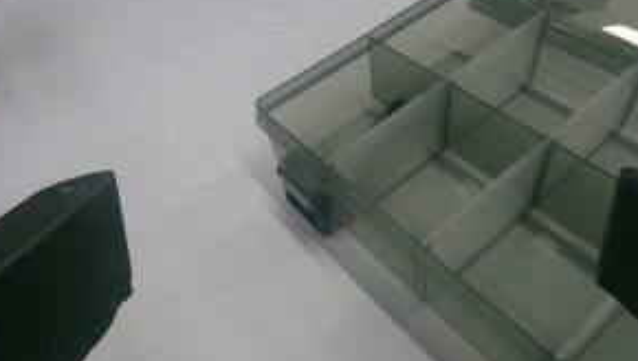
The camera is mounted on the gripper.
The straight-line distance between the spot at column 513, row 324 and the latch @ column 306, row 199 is 8.9 centimeters.
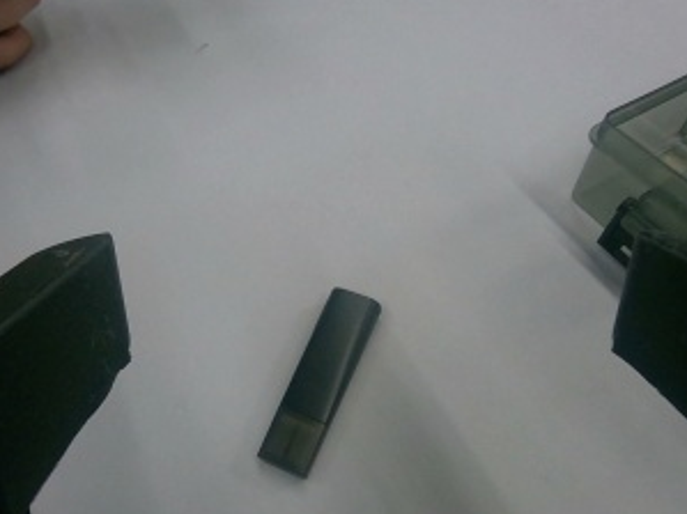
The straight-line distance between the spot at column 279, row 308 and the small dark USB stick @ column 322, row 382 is 3.5 centimeters.
